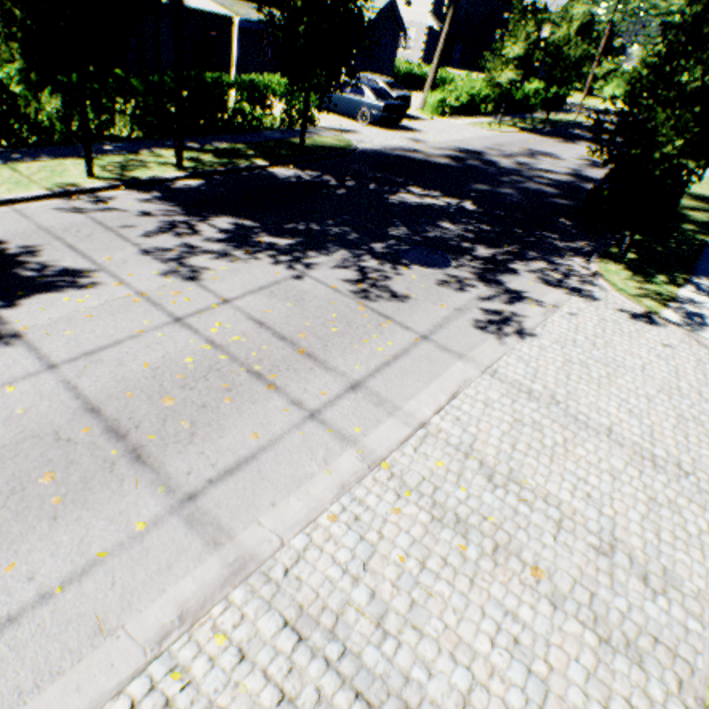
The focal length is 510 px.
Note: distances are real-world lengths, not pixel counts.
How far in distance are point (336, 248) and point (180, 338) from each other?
4.48m

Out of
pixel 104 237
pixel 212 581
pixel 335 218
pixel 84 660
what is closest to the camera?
pixel 84 660

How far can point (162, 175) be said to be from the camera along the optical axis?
12.3 metres

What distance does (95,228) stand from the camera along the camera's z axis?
31.2ft

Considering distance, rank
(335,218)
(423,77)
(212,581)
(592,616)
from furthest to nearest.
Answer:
1. (423,77)
2. (335,218)
3. (592,616)
4. (212,581)

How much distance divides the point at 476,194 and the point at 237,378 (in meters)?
11.9

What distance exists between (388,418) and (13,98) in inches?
472

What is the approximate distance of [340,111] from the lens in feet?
74.6

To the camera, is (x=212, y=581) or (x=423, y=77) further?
(x=423, y=77)

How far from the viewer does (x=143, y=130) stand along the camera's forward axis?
14.4 meters

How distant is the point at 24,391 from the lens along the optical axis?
578 centimetres

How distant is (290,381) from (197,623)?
3.15 m

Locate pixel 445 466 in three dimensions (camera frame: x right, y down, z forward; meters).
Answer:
(1.02, 1.24, 5.88)

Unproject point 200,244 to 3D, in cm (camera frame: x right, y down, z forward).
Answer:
(-296, -215, 967)

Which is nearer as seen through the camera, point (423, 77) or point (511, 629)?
point (511, 629)

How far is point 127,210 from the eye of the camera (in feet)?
34.3

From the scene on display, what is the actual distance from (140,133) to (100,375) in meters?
12.3

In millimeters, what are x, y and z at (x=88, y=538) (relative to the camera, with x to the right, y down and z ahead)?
(-2292, 1567, 4505)

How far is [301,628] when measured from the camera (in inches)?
165

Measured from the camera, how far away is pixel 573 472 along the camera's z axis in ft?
20.1

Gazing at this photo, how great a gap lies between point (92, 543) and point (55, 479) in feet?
2.83

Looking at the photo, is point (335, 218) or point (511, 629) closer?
point (511, 629)

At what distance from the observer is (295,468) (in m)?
5.52
